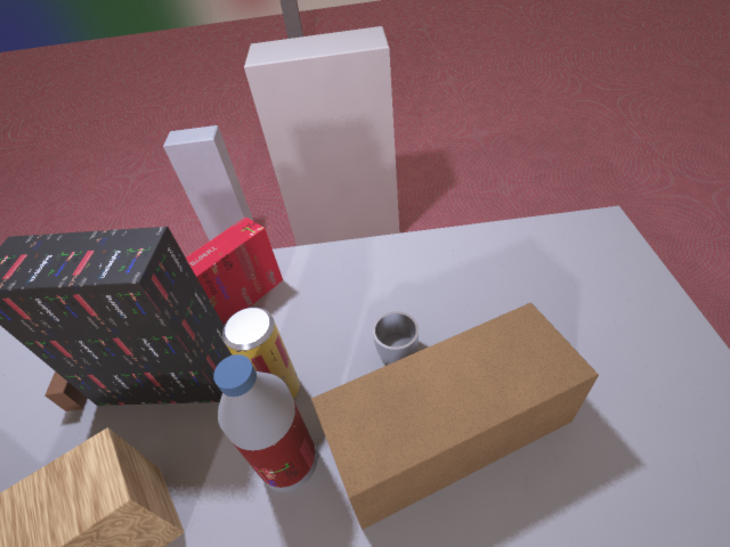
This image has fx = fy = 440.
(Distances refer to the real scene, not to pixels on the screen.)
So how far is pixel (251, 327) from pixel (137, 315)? 0.104 m
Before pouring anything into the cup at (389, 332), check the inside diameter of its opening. 0.050 m
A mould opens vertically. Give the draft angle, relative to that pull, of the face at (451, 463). 0 deg
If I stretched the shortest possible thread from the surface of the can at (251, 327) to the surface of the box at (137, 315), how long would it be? 0.039 m
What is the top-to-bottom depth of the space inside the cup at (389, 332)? 0.037 m
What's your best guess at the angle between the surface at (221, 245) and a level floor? 0 deg
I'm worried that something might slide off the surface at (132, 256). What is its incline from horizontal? 0 deg
